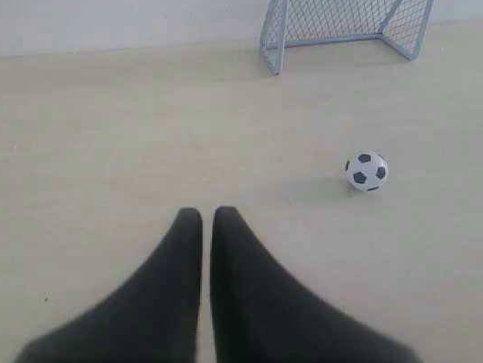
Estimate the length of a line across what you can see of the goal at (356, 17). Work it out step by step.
Real size ≈ 21.9 cm
Endpoints: (263, 25), (430, 12)
Size in the image = √((430 - 263)² + (25 - 12)²) = 168 px
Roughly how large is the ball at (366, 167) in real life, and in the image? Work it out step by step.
Real size ≈ 3.3 cm
Endpoints: (366, 152), (366, 190)
Size in the image = 190 - 152 = 38 px
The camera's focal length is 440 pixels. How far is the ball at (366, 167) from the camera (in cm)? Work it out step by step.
Depth = focal length · real size / size in the image = 440 · 3.3 / 38 = 38.2 cm
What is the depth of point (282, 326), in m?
0.062
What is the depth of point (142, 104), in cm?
53.1
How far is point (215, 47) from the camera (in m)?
0.670
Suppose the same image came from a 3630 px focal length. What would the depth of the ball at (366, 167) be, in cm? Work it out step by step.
Depth = focal length · real size / size in the image = 3630 · 3.3 / 38 = 315.2 cm
